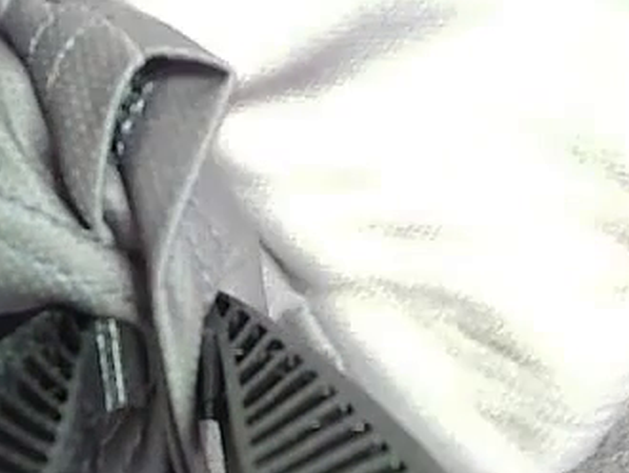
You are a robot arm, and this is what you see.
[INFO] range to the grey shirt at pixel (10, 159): 11.7 centimetres.
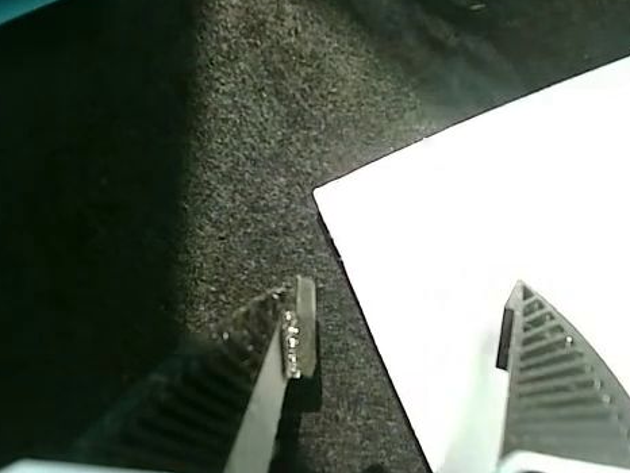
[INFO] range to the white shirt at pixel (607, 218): 14.1 centimetres.
